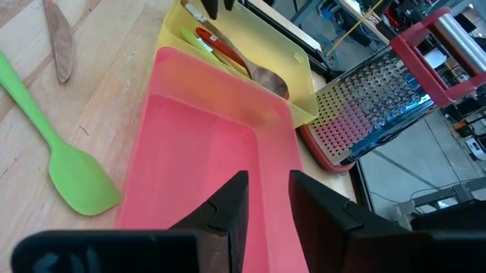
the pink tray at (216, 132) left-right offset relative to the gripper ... 49 mm to the left.
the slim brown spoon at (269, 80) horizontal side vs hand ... Right.
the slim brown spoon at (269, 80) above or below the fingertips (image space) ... Above.
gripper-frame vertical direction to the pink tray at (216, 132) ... Down.
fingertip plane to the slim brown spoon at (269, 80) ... 339 mm.
